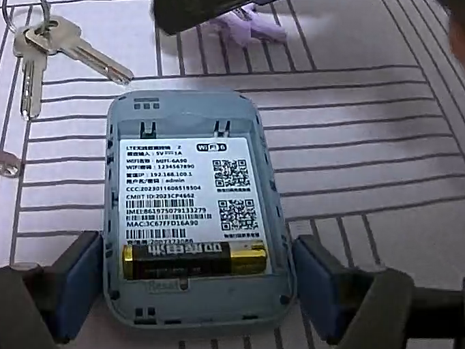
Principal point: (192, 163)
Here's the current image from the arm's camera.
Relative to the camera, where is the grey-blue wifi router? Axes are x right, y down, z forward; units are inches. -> [-0.1, 0.9, 6.4]
